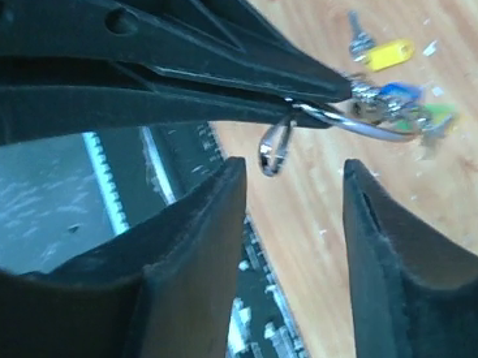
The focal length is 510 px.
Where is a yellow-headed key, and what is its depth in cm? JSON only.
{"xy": [390, 55], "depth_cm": 48.9}
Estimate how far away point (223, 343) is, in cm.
11.5
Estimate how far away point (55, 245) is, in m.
0.512
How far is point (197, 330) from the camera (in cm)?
8.8
